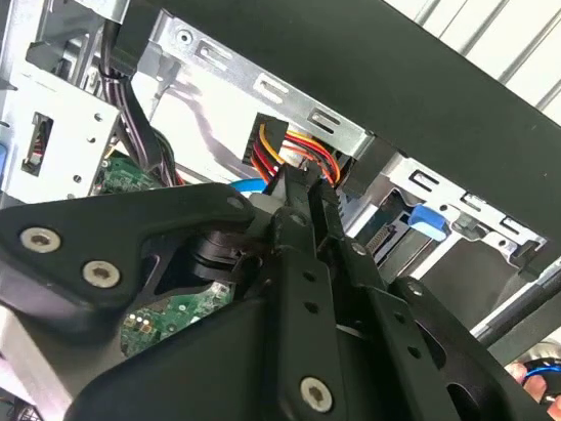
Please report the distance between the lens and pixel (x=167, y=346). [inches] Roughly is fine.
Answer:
3 inches.
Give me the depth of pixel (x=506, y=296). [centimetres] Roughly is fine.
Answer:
19 centimetres.
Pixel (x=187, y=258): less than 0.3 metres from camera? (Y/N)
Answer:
Y.
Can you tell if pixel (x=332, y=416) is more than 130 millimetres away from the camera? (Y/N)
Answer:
N.
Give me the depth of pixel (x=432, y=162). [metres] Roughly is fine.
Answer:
0.15 metres.
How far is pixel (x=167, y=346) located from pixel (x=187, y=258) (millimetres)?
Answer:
41 millimetres.
